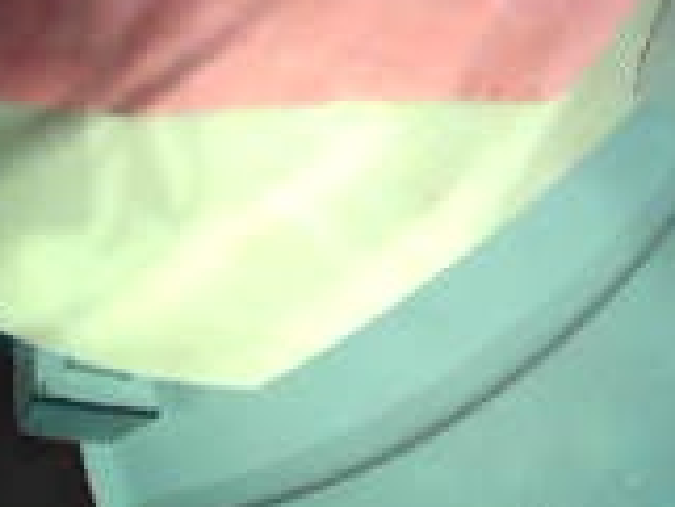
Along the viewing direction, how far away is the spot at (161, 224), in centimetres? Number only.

13.0

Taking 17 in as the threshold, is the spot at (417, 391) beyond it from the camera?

yes

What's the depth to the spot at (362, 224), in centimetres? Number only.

19.1

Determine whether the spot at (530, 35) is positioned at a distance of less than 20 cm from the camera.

yes

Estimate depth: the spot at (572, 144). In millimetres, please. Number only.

244

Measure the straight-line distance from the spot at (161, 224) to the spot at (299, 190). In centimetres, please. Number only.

6.4

